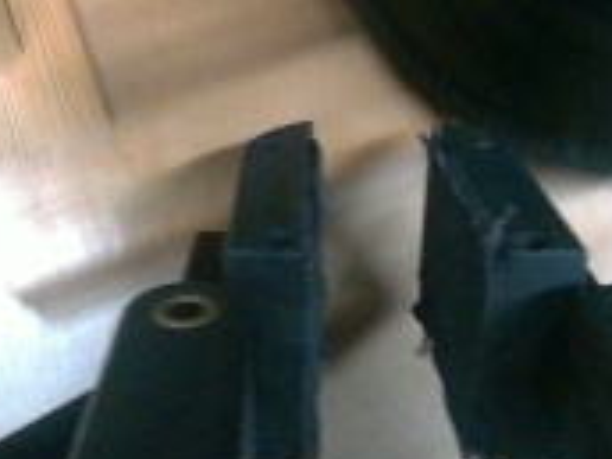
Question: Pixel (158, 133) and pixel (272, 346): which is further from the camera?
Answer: Pixel (158, 133).

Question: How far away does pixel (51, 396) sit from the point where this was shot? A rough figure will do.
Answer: 11 centimeters.

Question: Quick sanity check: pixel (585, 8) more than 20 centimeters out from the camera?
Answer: No.

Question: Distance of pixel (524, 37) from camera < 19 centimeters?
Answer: Yes.

